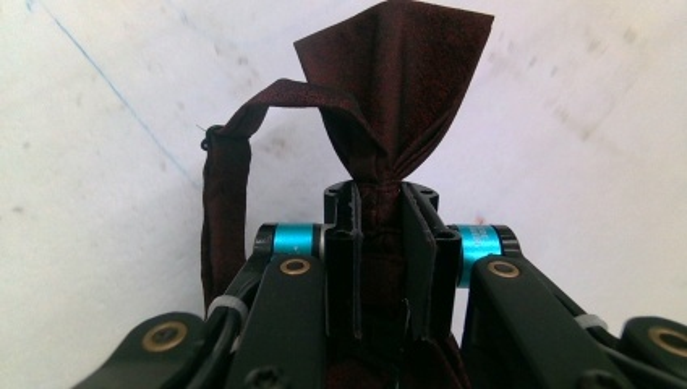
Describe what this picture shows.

A black robot gripper with shiny blue parts is holding a dark reddish-brown bow tie with a strap over a smudged white surface.

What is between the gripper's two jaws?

a dark bow tie

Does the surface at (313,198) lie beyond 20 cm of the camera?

No

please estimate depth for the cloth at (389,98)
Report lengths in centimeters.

8.3

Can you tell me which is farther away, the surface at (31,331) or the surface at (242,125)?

surface at (31,331)

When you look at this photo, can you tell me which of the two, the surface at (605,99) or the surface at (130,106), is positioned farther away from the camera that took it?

surface at (605,99)

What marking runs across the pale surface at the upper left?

a thin blue line

